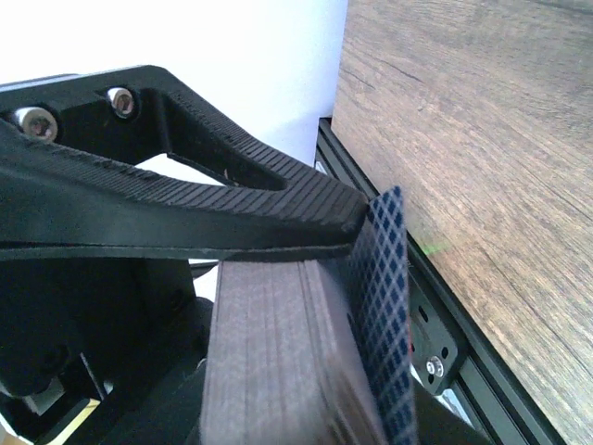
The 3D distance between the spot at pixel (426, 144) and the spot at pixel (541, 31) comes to 11.2 centimetres.
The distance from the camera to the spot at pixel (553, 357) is 19.0 centimetres.
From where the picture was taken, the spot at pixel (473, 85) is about 23.1 centimetres away.
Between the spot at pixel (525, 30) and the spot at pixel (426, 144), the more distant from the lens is the spot at pixel (426, 144).
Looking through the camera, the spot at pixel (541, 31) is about 18.3 centimetres away.
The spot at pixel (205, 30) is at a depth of 45.0 centimetres.
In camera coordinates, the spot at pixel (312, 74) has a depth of 51.5 centimetres.
